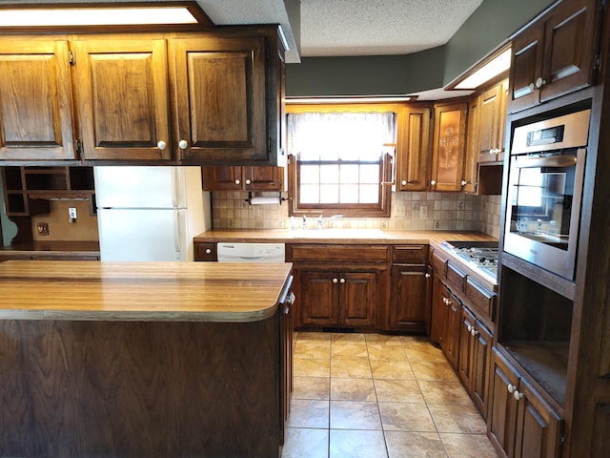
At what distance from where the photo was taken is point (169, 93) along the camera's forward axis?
69.6 inches

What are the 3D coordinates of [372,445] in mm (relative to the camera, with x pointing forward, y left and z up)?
(2049, -374, -1200)

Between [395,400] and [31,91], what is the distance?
2.73m

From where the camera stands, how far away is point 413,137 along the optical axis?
11.2 feet

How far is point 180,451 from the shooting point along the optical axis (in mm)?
1819

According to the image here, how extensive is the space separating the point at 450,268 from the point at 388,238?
70cm

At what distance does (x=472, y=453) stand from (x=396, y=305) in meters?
1.48

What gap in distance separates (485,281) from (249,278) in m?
1.31

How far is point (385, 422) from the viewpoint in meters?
2.24

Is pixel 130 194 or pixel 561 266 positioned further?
pixel 130 194

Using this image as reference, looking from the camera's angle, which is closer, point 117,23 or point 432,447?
point 117,23

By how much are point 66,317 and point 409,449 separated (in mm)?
1838

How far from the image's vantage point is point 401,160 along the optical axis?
11.3ft

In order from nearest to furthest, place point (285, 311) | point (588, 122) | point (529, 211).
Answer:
point (588, 122)
point (529, 211)
point (285, 311)

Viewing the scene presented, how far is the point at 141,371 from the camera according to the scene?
178 centimetres

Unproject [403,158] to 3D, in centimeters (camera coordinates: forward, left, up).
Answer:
(345, -92, 66)

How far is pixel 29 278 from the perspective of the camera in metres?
2.00

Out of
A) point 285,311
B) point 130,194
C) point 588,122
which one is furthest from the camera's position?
point 130,194

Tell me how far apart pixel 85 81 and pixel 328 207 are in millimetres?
2528

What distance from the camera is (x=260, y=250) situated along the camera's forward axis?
335 cm

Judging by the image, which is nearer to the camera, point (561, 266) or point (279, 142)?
point (561, 266)

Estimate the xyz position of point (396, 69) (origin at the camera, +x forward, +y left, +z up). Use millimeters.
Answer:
(3215, -802, 1393)

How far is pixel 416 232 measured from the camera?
12.1 feet
